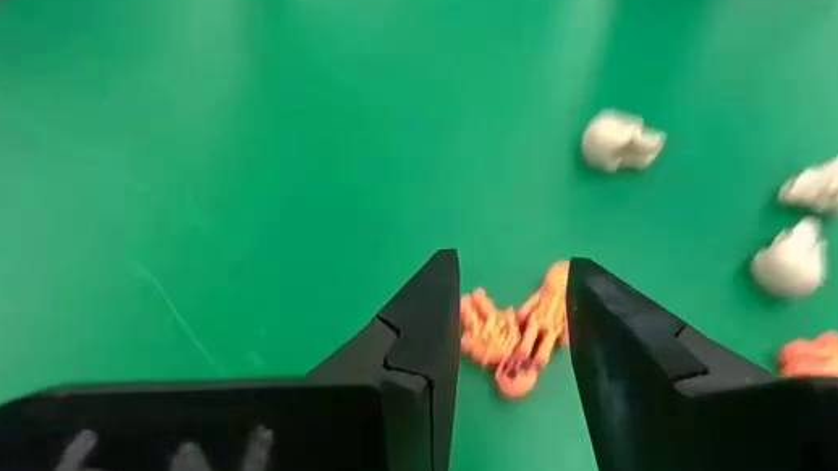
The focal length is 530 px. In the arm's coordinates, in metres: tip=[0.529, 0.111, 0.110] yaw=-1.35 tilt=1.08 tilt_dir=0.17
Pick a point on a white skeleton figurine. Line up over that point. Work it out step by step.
White skeleton figurine: at (620, 143)
Where the gripper would land: (473, 409)
Gap right in the picture ≈ 0.058 m
Gap up in the picture ≈ 0.097 m
Picture right, in the arm's axes = (cos(yaw), sin(yaw)) = (cos(-1.35), sin(-1.35)) = (0.219, -0.976)
Picture up, in the arm's axes = (-sin(yaw), cos(yaw)) = (0.976, 0.219)
Move = gap right * picture right + gap up * picture up = 0.058 * (0.219, -0.976) + 0.097 * (0.976, 0.219) = (0.107, -0.035) m
Goal = tip + move = (0.529, 0.111) + (0.107, -0.035) = (0.636, 0.076) m
Distance to move = sqrt(0.107^2 + (-0.035)^2) = 0.113 m
Lined up before the move (within 0.02 m)? 0.113 >= 0.02, so no
